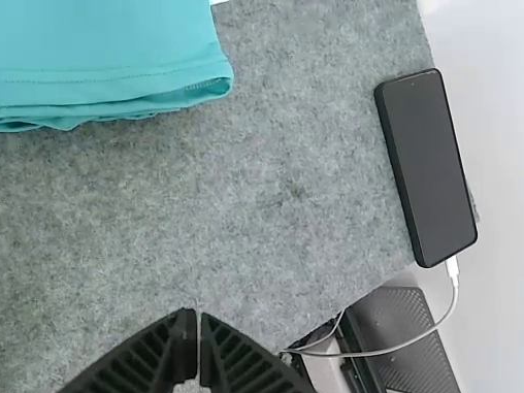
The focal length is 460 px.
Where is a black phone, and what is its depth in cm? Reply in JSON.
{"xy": [427, 164], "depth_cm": 41.3}
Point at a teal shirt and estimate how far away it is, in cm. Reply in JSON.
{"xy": [80, 51], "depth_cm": 24.0}
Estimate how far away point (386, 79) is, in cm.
39.8
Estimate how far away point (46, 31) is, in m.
0.232
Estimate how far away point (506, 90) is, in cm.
67.1
